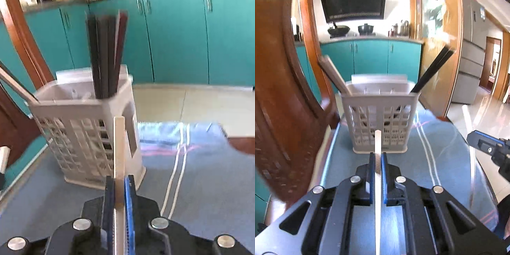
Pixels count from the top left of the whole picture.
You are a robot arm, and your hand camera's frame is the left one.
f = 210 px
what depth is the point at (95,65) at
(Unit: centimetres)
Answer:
~17.4 centimetres
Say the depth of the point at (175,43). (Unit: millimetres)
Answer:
~1367 millimetres
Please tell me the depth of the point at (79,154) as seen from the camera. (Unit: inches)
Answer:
~11.1 inches
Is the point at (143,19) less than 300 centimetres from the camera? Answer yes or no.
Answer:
Yes
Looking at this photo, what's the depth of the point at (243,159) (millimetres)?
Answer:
~265 millimetres
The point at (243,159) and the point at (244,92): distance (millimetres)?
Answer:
~1342 millimetres
